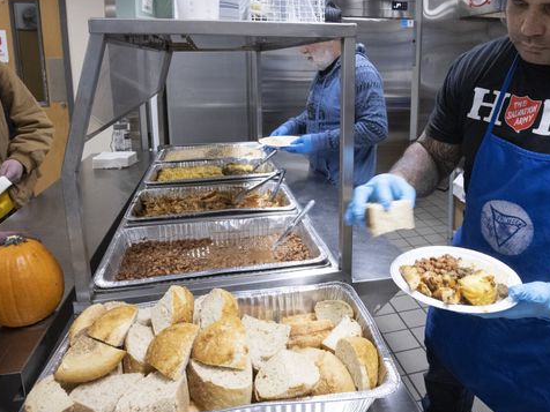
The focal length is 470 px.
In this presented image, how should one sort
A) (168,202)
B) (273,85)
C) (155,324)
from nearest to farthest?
(155,324)
(168,202)
(273,85)

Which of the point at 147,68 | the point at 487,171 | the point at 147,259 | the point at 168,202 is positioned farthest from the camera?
the point at 147,68

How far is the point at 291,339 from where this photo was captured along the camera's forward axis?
122cm

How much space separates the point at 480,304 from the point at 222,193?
1.50 m

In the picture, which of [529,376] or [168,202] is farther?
[168,202]

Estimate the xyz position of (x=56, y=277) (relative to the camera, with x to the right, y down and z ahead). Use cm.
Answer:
(-58, 19, 138)

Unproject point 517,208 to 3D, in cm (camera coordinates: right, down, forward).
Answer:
(71, 1, 133)

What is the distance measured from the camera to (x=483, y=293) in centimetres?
109

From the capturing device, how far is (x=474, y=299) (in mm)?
1094

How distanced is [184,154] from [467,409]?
2281 mm

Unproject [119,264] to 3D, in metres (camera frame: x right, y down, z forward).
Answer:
(-0.53, 0.20, 1.73)

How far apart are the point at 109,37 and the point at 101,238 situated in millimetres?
814

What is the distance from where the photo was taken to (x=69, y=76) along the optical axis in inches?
184

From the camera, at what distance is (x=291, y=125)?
137 inches

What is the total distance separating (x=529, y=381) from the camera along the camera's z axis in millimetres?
1393

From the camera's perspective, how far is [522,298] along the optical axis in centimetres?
104

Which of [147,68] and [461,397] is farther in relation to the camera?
[147,68]

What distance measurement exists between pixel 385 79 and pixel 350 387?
219 inches

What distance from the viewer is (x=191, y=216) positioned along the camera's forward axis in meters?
2.03

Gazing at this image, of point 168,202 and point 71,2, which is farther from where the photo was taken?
point 71,2

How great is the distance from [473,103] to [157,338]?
118 cm

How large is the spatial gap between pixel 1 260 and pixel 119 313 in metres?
0.37

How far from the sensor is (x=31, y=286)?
1305mm
